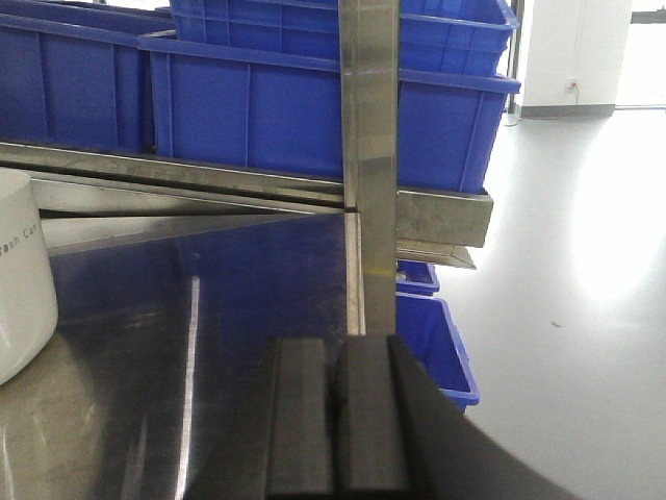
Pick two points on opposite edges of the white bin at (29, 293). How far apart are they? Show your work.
Physical size ≈ 12.8 cm
Opposite edges: (29, 175), (29, 363)
Size in pixels = 363 - 175 = 188 px
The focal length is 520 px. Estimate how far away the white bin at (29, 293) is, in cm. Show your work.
Distance from the camera = focal length × physical size / size in pixels = 520 × 12.8 / 188 = 35.4 cm
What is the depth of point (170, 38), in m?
0.665
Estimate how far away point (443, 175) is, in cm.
67.1
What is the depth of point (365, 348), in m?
0.107
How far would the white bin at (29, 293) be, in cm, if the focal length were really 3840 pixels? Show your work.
Distance from the camera = focal length × physical size / size in pixels = 3840 × 12.8 / 188 = 261.4 cm
